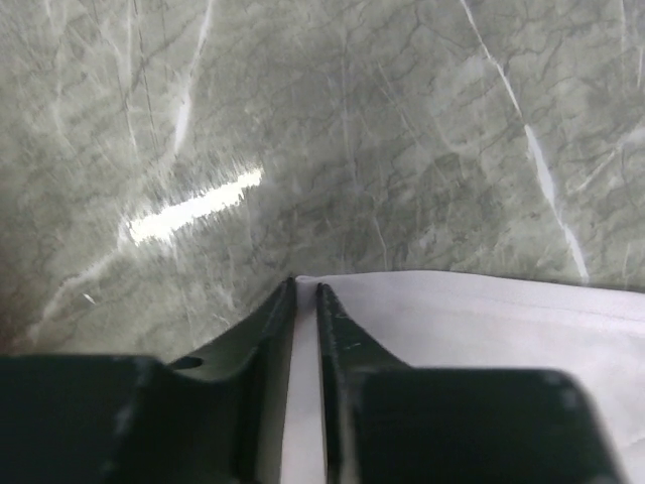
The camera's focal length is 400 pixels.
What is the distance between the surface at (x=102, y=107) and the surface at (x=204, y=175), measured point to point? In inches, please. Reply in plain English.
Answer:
About 1.6 inches, straight-line.
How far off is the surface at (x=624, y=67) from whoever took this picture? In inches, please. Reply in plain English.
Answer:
Depth: 5.7 inches.
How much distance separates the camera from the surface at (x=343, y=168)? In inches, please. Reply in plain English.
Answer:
Somewhere near 5.7 inches.
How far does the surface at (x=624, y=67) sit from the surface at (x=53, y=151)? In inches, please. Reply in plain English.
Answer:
That's roughly 8.2 inches.
